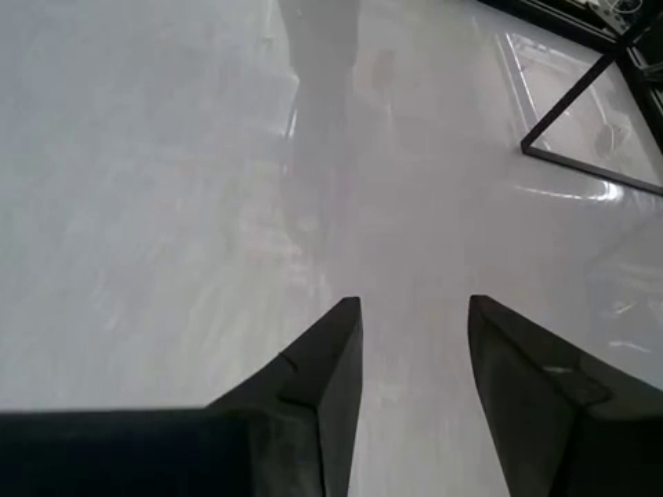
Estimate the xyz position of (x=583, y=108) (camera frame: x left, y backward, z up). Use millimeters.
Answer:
(-264, -442, 147)

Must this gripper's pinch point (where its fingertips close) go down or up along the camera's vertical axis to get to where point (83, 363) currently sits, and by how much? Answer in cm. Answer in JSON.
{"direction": "down", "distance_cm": 2.8}

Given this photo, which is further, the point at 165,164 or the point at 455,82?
the point at 455,82

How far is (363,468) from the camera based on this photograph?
0.655 feet

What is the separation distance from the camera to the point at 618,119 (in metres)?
0.455

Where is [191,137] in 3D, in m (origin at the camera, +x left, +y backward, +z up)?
(0.080, -0.267, 0.064)

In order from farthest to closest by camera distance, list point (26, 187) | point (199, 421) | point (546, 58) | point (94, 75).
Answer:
point (546, 58) → point (94, 75) → point (26, 187) → point (199, 421)

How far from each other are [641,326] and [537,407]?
0.996 feet

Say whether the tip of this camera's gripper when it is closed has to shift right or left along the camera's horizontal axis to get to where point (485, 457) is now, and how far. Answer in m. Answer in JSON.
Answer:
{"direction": "right", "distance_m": 0.057}

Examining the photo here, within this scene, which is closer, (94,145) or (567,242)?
(94,145)

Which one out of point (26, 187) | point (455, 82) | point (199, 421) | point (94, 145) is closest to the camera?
point (199, 421)

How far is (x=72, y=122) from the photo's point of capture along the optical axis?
248 millimetres

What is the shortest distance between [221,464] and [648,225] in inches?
17.46

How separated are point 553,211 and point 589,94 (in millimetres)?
217

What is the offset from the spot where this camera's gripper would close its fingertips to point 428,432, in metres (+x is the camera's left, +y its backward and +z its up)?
(-0.027, -0.109, -0.073)

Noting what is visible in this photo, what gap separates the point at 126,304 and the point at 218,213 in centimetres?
6.6

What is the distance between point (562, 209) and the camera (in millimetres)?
342

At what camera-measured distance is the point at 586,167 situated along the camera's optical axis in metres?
0.380

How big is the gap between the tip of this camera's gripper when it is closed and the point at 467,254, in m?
0.191

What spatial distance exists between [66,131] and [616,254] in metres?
0.379

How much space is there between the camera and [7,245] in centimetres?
20.6

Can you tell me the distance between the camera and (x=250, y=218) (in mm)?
251

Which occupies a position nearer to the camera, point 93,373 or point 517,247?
point 93,373

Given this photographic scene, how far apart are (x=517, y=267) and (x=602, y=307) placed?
7.2cm

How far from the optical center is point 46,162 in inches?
9.14

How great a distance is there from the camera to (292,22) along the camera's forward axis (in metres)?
0.356

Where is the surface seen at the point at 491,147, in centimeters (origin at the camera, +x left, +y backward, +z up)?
(-13.1, -35.5, 8.3)
